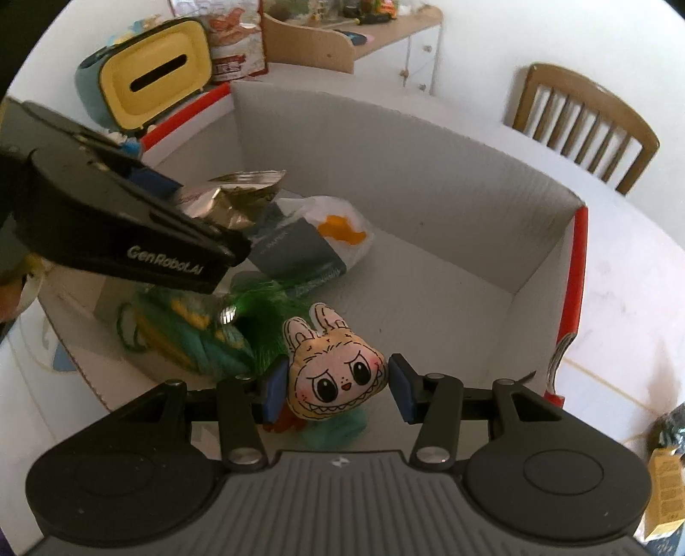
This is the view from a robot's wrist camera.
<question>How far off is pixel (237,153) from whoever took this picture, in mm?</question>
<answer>270 mm.</answer>
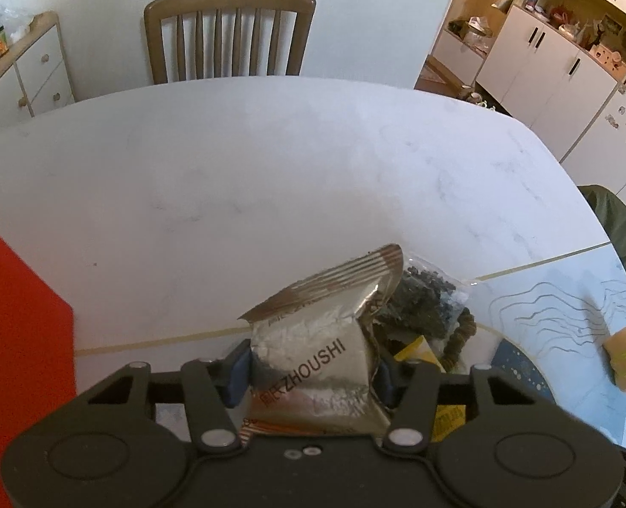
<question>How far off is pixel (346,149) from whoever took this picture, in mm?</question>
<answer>291 mm.</answer>
